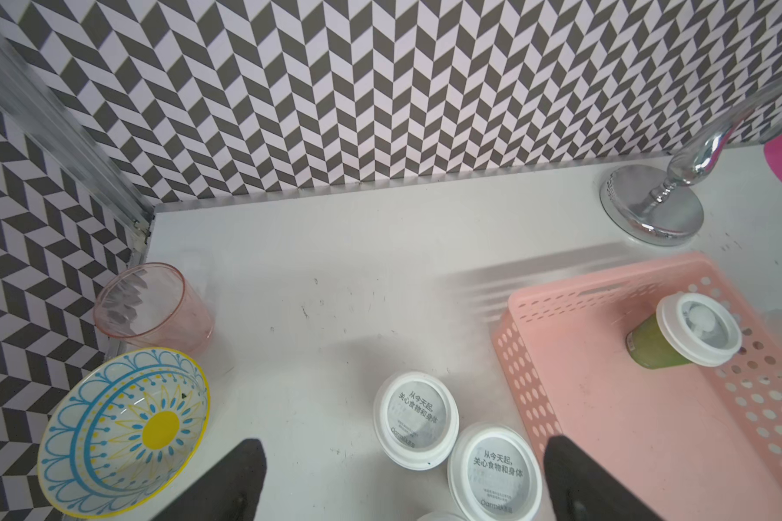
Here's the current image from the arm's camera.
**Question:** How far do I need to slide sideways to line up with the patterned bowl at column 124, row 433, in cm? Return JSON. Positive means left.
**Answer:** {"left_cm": 24.1}

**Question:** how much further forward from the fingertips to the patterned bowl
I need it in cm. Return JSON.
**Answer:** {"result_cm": 11.7}

